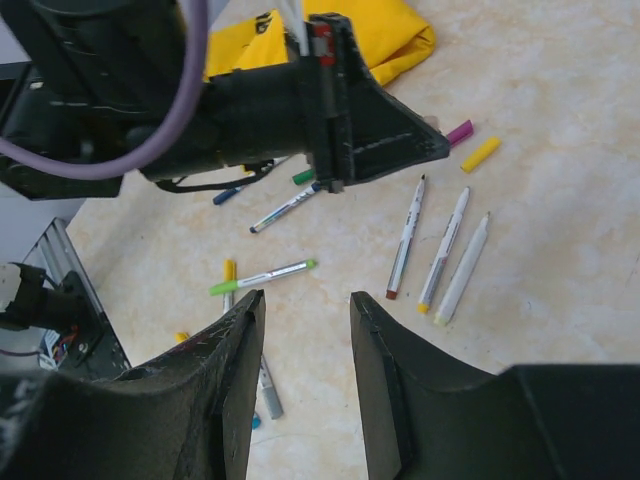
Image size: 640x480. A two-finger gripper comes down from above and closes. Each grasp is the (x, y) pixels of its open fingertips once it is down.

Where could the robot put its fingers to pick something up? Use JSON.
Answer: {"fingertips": [[262, 268], [264, 291]]}

